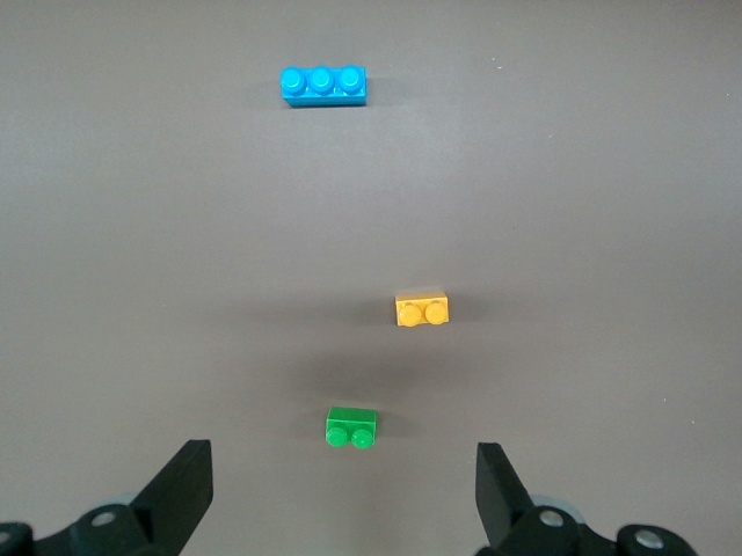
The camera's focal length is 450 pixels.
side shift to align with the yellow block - 5.8 cm to the right.
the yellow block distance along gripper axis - 37.3 cm.
